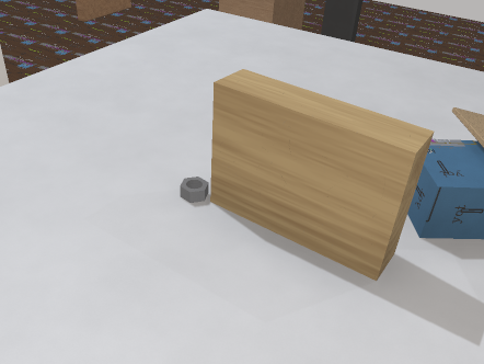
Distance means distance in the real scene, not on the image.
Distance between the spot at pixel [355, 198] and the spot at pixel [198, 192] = 5 inches
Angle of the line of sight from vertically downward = 56°
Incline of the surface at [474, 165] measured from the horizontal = 0°
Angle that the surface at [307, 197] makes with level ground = 90°
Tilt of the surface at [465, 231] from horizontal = 90°
